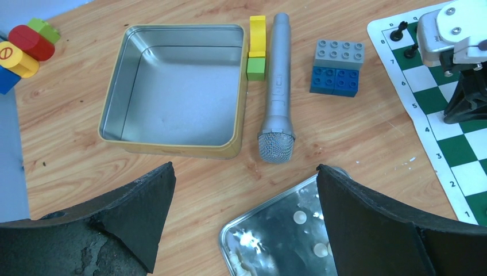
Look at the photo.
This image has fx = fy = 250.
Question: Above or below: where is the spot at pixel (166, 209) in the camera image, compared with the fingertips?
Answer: Below.

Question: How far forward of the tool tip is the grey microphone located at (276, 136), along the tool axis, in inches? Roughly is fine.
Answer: Roughly 4in.

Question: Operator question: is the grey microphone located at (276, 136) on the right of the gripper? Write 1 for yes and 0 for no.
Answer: 1

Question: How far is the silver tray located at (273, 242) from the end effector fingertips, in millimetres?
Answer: Roughly 193mm.

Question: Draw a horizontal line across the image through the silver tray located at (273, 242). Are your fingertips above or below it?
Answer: Above.

